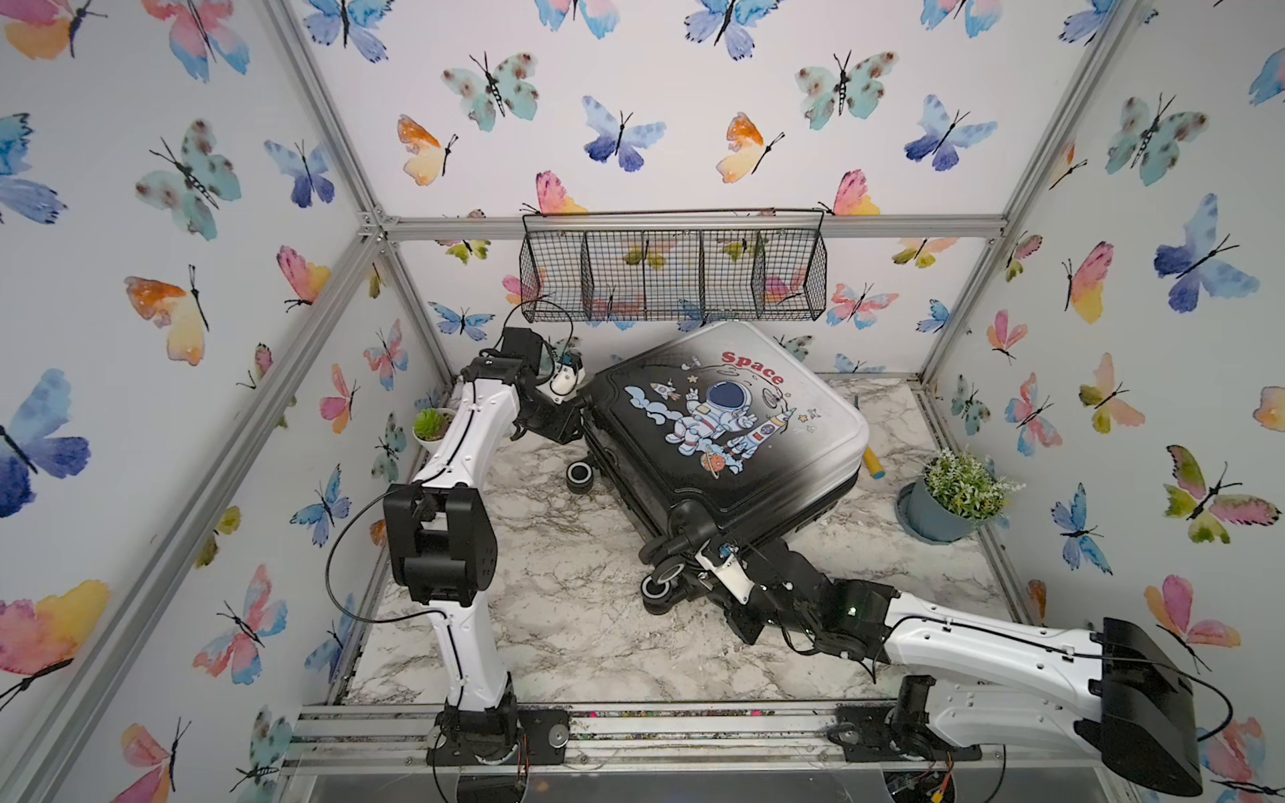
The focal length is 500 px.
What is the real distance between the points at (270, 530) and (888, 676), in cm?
93.7
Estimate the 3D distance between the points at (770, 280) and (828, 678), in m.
0.734
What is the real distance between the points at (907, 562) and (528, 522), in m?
0.721
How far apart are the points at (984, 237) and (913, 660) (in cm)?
83.2
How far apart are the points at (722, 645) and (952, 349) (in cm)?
85.8
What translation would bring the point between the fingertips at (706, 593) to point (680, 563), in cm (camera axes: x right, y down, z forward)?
-4.1, -6.2, -5.5
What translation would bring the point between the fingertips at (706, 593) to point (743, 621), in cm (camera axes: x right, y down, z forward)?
4.1, 0.5, -9.7
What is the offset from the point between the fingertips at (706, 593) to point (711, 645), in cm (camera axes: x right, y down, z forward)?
1.4, 10.7, 6.4
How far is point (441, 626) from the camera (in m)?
0.565
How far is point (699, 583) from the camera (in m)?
0.772
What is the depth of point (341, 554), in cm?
47.6
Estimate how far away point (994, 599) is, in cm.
89.5
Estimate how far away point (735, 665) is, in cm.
82.0
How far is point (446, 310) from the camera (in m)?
1.125
